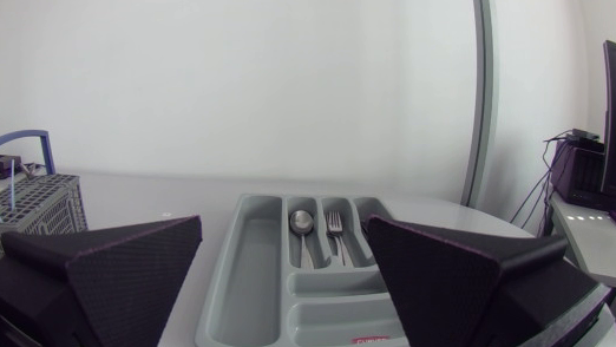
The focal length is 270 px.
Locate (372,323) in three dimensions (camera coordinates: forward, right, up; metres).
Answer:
(0.276, 0.078, -0.178)

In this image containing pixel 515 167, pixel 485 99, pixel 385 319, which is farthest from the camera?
pixel 515 167

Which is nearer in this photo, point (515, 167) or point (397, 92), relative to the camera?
point (397, 92)

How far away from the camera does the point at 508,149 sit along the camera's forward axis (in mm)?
879

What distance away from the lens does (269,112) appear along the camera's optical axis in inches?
30.20

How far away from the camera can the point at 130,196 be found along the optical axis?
589 mm

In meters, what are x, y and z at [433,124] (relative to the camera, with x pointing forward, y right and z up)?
(0.835, 0.432, 0.159)

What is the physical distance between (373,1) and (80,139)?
111.5cm

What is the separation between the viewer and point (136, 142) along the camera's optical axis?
2.428 feet

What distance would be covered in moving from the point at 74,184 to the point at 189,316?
30.3 cm

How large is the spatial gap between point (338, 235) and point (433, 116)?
59.0 centimetres

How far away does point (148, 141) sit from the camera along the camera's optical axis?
744 millimetres

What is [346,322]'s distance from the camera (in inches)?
10.75

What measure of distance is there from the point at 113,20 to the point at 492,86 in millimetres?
1162

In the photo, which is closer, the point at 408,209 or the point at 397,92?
the point at 408,209

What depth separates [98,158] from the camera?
73.5 centimetres

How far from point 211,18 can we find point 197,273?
0.693 meters

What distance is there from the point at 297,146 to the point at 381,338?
0.623m

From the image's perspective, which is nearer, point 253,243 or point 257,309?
point 257,309

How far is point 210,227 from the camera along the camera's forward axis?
1.633ft

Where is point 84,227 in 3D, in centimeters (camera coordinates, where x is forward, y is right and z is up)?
(36.0, -40.7, -11.0)

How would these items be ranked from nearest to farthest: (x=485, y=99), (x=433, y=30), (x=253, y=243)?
1. (x=253, y=243)
2. (x=485, y=99)
3. (x=433, y=30)

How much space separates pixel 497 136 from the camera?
854mm
